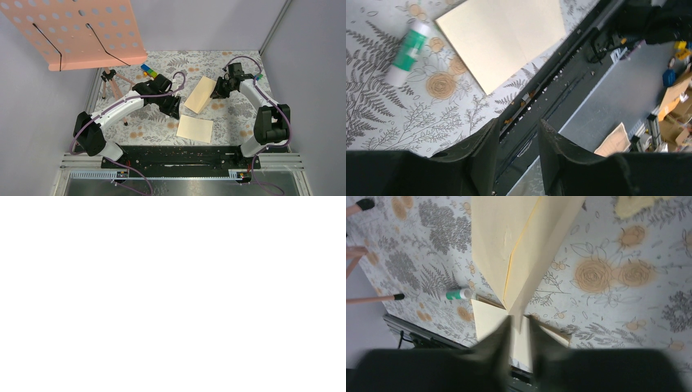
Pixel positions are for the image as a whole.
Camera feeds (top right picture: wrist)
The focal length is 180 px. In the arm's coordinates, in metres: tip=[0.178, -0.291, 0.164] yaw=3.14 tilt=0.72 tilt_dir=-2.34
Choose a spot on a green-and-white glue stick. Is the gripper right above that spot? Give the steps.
Green-and-white glue stick: pixel (407, 53)
Going straight down, the gripper lands at: (466, 80)
Error right in the image ≈ -0.070 m
Error up in the image ≈ 0.048 m
Image right, in the arm's axes = (cos(yaw), sin(yaw)) = (cos(3.14), sin(3.14)) = (-1.000, 0.002)
Image up, in the arm's axes = (-sin(yaw), cos(yaw)) = (-0.002, -1.000)
Move = error right * image right + error up * image up = -0.070 * (-1.000, 0.002) + 0.048 * (-0.002, -1.000) = (0.070, -0.048) m
New position = tip + move = (0.178, -0.291) + (0.070, -0.048) = (0.248, -0.339) m
Length of the move = sqrt(0.070^2 + (-0.048)^2) = 0.085 m
Lined up (within 0.02 m)? 0.085 >= 0.02, so no
